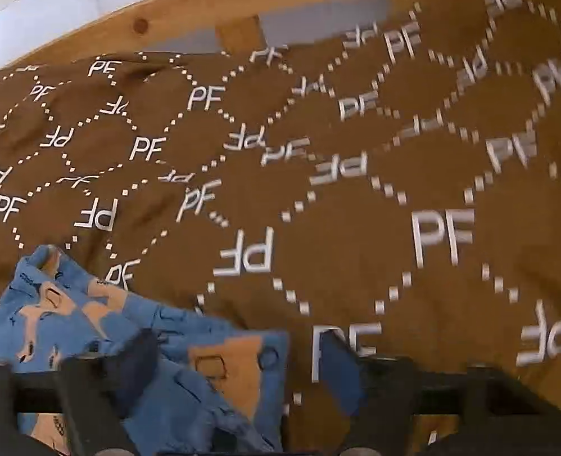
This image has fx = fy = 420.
Please determine whether the spot at pixel x=550, y=27 is closer to the camera than the spot at pixel x=356, y=339.
=> No.
Please determine whether the spot at pixel x=148, y=30 is closer to the camera than the spot at pixel x=151, y=273.
=> No.
Please determine whether the spot at pixel x=465, y=102 is closer to the camera than the spot at pixel x=153, y=203.
=> Yes.
What is the Euclidean distance between the spot at pixel x=550, y=27 and the spot at pixel x=153, y=203?
=> roughly 32.7 cm
Give me the range from the camera to the spot at pixel x=320, y=147.
=> 28.3 cm or so.
Calculate the distance from the spot at pixel x=465, y=102 to the spot at pixel x=151, y=273.
=> 23.7 cm or so.
